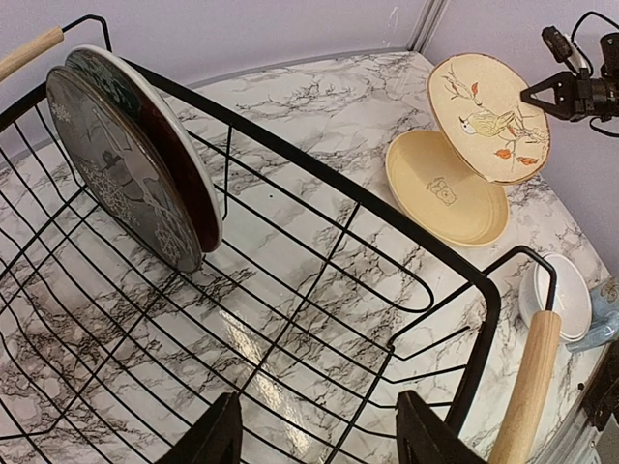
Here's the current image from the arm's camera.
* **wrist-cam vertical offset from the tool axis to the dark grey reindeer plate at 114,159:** 5.5 centimetres up
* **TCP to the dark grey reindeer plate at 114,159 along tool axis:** 16.4 centimetres
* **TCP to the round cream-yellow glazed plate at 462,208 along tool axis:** 34.8 centimetres
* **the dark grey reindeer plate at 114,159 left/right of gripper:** Left
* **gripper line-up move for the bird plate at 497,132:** 24.5 centimetres to the right, then 6.3 centimetres up
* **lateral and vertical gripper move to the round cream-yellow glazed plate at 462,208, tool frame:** 20.6 centimetres to the right, then 4.8 centimetres down
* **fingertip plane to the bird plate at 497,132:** 34.5 centimetres
